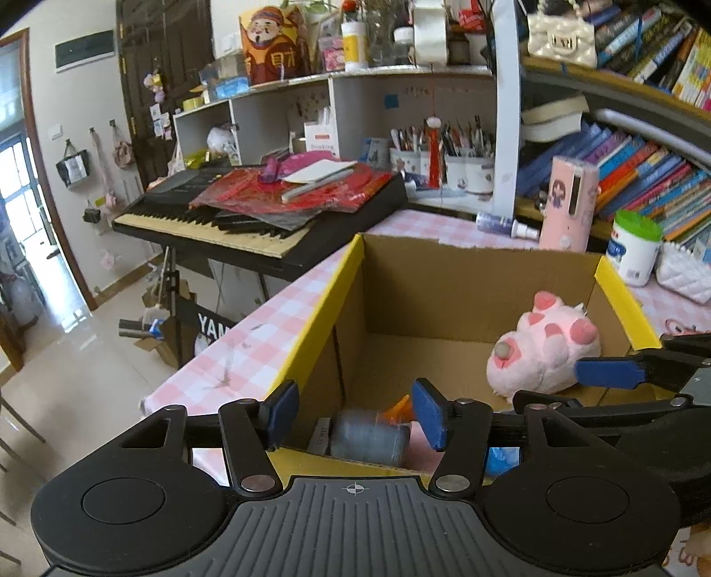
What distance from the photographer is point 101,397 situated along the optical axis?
4.058 feet

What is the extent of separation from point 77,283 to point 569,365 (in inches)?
103.54

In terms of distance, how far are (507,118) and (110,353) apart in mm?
2045

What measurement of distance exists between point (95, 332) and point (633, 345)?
2.419 m

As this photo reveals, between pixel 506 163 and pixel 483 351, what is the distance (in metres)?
0.378

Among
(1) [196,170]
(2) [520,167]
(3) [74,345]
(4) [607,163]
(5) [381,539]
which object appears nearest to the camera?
(5) [381,539]

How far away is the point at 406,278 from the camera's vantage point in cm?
31.0

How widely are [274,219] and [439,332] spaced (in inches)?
13.40

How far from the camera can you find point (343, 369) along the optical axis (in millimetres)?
272

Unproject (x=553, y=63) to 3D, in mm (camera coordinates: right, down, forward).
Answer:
(326, -403, 365)

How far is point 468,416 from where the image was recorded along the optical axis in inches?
3.55

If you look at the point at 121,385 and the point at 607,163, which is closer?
the point at 607,163

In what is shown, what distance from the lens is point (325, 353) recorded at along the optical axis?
0.226 meters

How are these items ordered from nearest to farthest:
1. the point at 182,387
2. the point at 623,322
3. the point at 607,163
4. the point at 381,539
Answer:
the point at 381,539
the point at 623,322
the point at 182,387
the point at 607,163

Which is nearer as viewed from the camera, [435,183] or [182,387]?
[182,387]

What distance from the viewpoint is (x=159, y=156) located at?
5.501ft

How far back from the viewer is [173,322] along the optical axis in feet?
4.049

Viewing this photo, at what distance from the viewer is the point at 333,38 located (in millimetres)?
611

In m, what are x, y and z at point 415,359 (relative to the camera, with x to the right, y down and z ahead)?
(0.058, 0.053, 0.325)

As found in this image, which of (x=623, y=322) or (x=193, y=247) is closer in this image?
(x=623, y=322)

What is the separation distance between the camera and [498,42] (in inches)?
15.15

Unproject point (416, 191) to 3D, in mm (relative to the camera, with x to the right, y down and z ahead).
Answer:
(136, -267, 731)

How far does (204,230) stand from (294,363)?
1.949 feet
